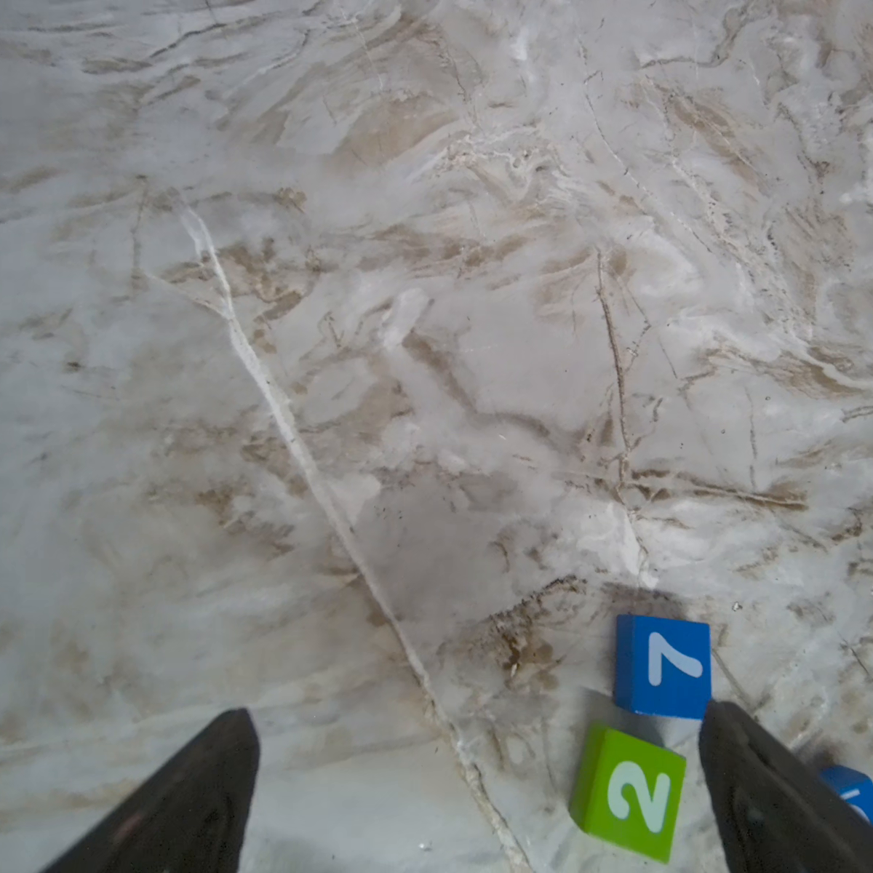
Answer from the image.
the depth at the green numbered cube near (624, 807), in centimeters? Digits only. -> 15.8
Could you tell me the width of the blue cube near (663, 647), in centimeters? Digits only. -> 3.3
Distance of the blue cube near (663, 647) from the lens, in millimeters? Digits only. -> 173
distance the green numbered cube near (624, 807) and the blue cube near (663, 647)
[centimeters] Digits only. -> 4.9
